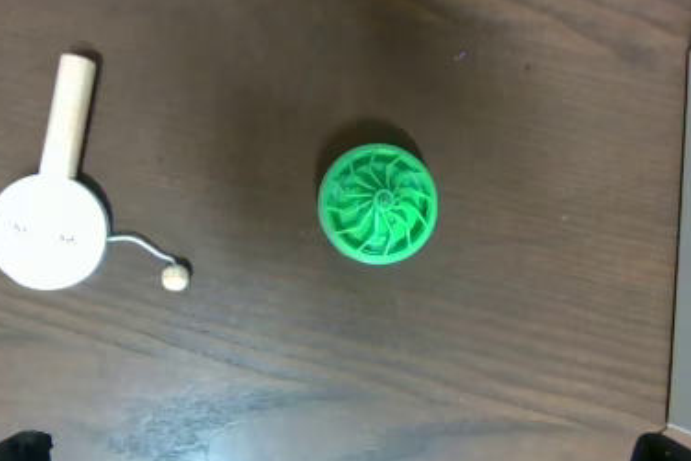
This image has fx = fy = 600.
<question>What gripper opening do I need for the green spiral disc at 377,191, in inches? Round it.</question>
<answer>About 2 inches, judging by the image.</answer>
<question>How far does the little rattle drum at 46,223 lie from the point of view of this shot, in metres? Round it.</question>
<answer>Close to 0.26 metres.</answer>
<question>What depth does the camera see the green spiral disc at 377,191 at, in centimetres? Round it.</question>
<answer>That's 25 centimetres.</answer>
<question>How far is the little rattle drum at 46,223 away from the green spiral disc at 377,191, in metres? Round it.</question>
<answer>Roughly 0.14 metres.</answer>
